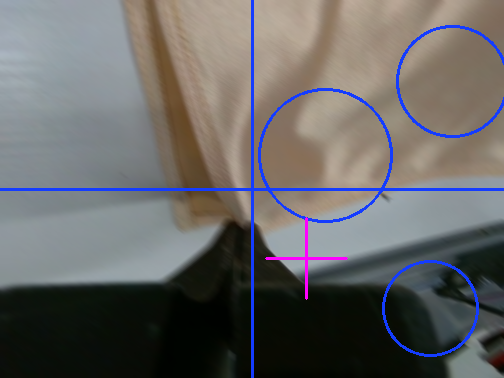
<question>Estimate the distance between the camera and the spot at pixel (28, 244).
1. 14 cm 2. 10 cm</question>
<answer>1. 14 cm</answer>
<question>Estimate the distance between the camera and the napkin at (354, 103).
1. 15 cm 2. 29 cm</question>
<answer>1. 15 cm</answer>
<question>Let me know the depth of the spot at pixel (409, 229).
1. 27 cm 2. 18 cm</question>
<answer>1. 27 cm</answer>
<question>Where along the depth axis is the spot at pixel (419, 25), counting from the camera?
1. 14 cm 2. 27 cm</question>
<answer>1. 14 cm</answer>
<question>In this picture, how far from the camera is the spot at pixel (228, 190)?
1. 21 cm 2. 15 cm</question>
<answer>2. 15 cm</answer>
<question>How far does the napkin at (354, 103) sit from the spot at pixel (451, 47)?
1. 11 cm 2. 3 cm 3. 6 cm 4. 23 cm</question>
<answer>3. 6 cm</answer>
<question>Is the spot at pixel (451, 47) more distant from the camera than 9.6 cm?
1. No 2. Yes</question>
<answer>2. Yes</answer>
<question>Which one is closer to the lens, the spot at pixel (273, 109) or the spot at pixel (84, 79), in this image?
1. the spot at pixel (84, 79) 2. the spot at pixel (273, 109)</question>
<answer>1. the spot at pixel (84, 79)</answer>
